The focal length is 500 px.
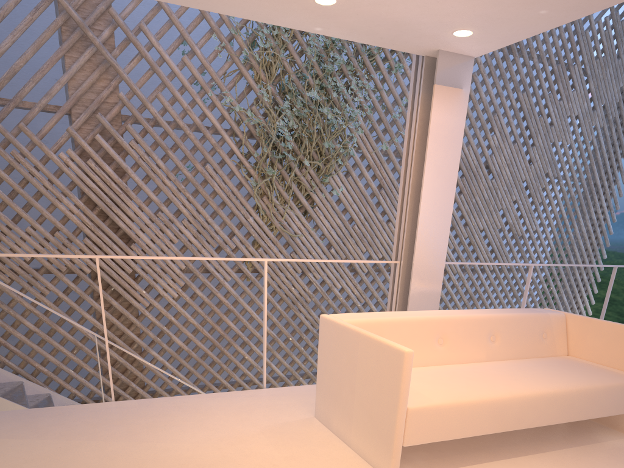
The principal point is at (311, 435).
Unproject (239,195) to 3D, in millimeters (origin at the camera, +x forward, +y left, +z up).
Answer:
(3037, 441, 1455)

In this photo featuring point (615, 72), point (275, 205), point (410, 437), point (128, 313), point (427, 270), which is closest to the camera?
point (410, 437)

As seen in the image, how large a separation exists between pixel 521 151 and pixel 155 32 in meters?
2.94

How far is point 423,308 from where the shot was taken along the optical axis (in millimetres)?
2036

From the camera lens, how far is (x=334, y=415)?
5.16 feet

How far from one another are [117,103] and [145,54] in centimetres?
28

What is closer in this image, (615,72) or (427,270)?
(427,270)

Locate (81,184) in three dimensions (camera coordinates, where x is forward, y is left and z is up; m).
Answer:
(2.62, 1.20, 1.31)

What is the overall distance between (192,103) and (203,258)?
65.6 inches

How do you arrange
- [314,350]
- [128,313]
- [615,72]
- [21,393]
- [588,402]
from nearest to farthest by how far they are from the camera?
[588,402] < [21,393] < [128,313] < [314,350] < [615,72]

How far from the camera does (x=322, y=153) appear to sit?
10.5 ft

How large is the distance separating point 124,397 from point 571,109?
421 cm

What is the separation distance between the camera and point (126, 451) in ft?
4.61

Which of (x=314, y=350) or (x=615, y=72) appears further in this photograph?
(x=615, y=72)

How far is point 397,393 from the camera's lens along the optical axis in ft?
4.04

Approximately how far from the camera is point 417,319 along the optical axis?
1608 mm

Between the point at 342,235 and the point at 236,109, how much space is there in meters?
1.02

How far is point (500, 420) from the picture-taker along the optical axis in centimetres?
139

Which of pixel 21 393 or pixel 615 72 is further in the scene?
pixel 615 72

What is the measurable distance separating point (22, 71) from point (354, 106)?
2.37m

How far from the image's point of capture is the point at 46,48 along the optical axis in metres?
3.52

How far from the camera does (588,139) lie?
4.33 m

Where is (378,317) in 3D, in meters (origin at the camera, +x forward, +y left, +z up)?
(1.57, -0.21, 0.37)
